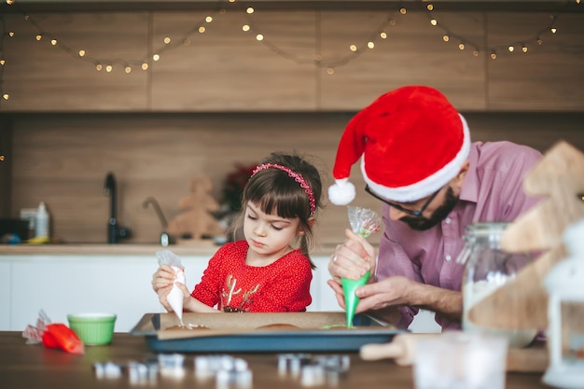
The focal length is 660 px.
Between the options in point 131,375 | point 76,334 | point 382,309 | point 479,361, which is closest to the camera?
point 479,361

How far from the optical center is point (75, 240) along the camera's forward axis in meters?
3.68

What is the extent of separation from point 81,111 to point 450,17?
1.94 meters

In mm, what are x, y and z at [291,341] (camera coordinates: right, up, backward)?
(-1, -236, -1052)

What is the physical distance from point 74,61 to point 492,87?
2143mm

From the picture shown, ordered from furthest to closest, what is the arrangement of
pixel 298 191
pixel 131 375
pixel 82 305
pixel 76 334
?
pixel 82 305 > pixel 298 191 > pixel 76 334 > pixel 131 375

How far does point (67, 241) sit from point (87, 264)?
0.67m

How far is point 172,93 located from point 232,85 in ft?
1.02

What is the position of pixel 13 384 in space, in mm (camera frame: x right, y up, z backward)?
(-359, -246, -849)

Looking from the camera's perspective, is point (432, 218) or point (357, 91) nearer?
point (432, 218)

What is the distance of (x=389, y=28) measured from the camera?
131 inches

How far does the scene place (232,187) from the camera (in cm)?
348

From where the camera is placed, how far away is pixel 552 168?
2.81 ft

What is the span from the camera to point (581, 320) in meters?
0.83

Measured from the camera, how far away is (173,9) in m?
3.35

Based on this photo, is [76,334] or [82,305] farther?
[82,305]

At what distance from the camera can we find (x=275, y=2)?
10.8ft

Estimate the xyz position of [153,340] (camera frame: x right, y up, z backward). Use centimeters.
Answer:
(-22, -23, -103)

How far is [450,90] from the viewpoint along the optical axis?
333cm

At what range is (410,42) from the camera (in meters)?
3.35

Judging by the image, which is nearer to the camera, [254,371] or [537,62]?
[254,371]

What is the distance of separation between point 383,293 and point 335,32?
2257 mm

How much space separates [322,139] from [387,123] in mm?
2453
